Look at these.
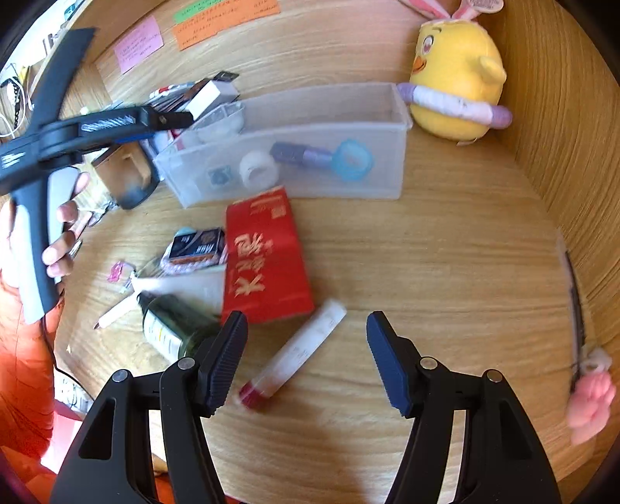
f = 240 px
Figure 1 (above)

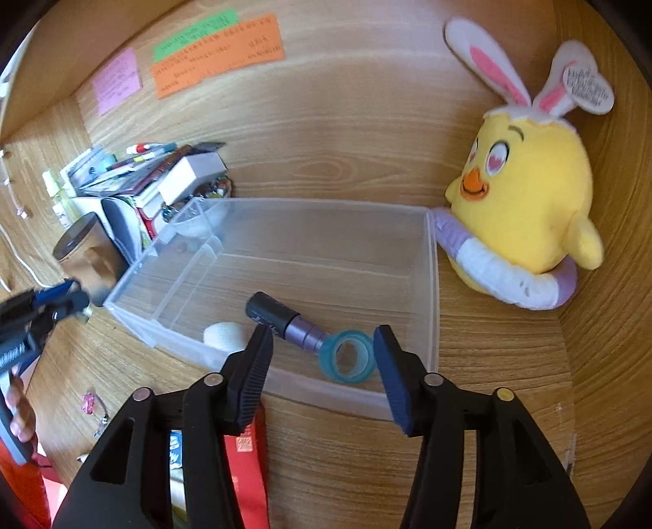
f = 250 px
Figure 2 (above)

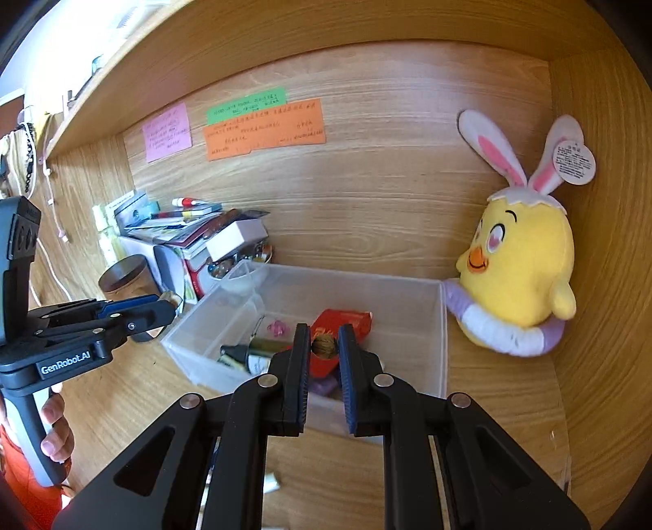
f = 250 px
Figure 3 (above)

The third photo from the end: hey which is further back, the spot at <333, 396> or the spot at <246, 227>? spot at <246, 227>
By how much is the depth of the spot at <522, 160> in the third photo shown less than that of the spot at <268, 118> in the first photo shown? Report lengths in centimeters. 8.5
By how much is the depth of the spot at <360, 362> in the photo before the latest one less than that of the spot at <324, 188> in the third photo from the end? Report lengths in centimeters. 3.9
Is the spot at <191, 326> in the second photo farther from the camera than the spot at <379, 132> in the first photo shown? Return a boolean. True
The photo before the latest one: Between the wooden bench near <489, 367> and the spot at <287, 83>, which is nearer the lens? wooden bench near <489, 367>
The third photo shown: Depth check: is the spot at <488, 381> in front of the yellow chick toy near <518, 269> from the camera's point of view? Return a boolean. False
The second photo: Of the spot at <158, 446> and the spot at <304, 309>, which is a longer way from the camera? spot at <304, 309>
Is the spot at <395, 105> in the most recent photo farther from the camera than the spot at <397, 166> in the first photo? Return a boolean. True
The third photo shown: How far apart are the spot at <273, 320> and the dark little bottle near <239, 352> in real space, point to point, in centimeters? 9.1
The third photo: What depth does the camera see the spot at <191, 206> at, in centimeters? 40.3
